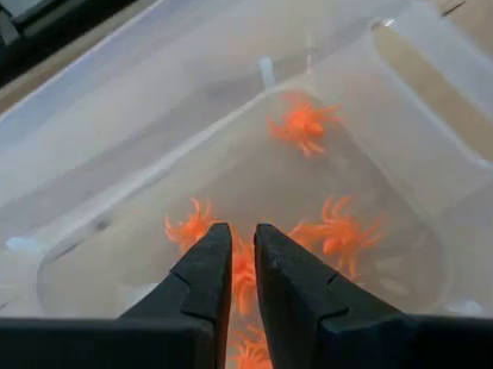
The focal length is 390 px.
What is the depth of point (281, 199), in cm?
17.9
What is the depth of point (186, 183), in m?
0.192
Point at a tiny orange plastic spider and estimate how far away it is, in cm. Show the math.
Location: (244, 267)
Edge pixels: (244, 242), (244, 314)
Size in pixels = 314 - 242 = 72 px
Real size ≈ 3.2 cm
Distance = focal length × real size / size in pixels = 390 × 3.2 / 72 = 17.3 cm
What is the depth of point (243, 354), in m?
0.165
